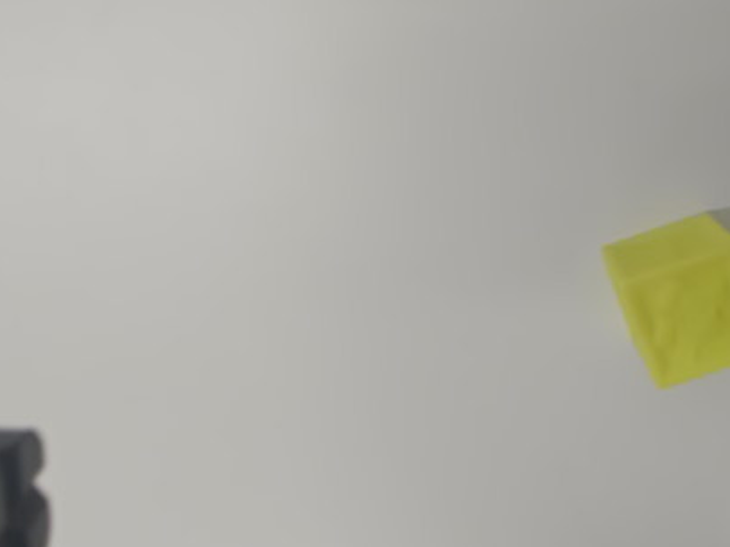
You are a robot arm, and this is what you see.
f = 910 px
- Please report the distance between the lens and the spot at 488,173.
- about 0.435 meters
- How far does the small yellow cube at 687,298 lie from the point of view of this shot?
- about 0.396 meters
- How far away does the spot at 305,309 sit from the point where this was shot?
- about 0.466 meters
